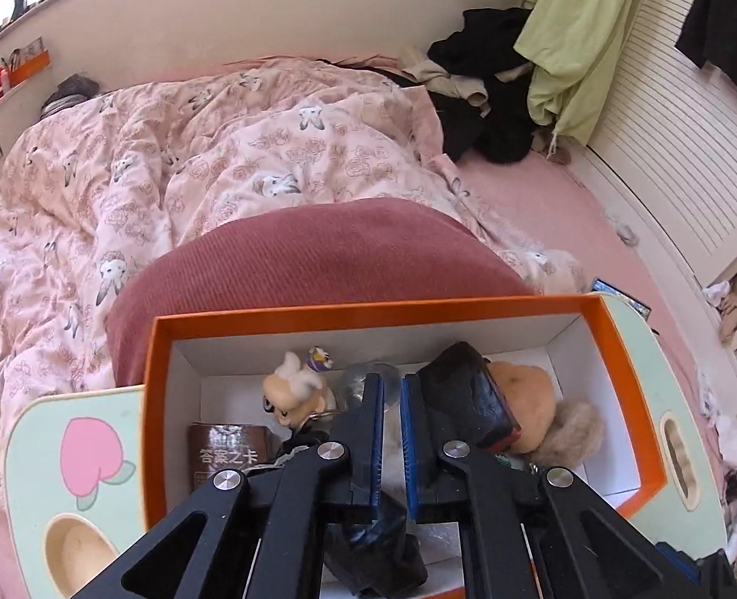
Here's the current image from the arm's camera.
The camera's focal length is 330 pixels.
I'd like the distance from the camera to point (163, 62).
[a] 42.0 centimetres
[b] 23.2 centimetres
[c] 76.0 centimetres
[c]
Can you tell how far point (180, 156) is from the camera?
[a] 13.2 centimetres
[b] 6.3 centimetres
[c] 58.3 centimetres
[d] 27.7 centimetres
[c]
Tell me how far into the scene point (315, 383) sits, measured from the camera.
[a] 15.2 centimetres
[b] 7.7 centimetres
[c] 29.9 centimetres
[a]
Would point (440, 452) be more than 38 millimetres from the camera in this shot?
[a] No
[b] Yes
[b]
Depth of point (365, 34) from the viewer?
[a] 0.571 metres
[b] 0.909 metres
[b]
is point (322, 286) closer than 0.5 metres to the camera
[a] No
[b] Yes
[b]
